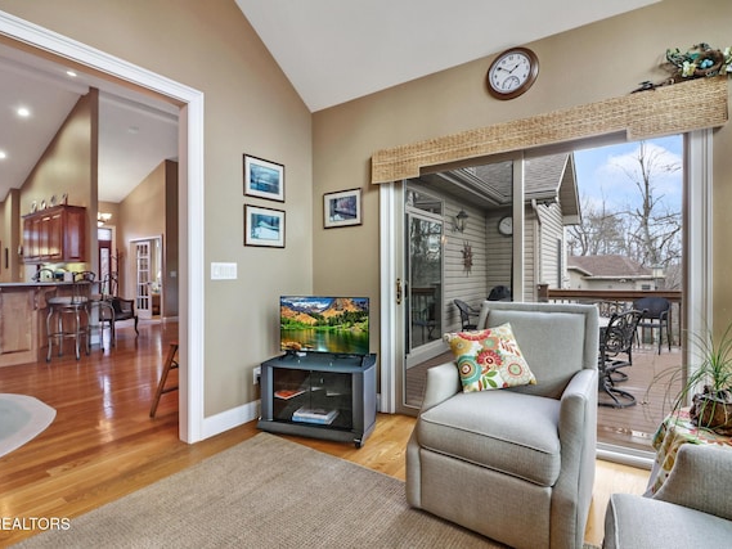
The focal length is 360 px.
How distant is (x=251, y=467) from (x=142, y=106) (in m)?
5.91

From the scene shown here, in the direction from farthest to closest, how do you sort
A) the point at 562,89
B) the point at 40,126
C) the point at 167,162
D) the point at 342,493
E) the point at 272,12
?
the point at 167,162
the point at 40,126
the point at 272,12
the point at 562,89
the point at 342,493

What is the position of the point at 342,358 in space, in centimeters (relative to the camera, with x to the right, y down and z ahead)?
(-18, 64, 275)

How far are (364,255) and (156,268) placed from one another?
7.94m

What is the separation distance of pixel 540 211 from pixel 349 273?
1584mm

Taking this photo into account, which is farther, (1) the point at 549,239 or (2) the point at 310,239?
(2) the point at 310,239

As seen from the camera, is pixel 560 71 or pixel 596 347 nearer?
pixel 596 347

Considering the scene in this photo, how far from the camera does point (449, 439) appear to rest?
160cm

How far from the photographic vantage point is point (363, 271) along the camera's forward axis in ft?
10.1

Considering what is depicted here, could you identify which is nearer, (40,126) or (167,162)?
(40,126)

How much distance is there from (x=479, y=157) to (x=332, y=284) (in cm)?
161

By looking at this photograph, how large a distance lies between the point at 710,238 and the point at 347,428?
94.0 inches

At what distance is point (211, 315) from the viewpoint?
8.38ft

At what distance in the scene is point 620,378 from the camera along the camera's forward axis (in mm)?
2829

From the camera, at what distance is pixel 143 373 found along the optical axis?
4154mm

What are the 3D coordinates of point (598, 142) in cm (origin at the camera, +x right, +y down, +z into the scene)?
(143, -82, 221)

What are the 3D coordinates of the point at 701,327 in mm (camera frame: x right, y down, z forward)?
(1811, 285, 1940)

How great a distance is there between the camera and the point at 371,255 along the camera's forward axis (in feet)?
9.98

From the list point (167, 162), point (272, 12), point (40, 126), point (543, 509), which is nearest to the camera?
point (543, 509)

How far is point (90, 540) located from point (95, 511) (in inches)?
9.2

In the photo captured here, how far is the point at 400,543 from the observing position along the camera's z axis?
59.6 inches

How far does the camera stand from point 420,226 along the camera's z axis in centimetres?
332

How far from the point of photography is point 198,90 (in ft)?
8.16
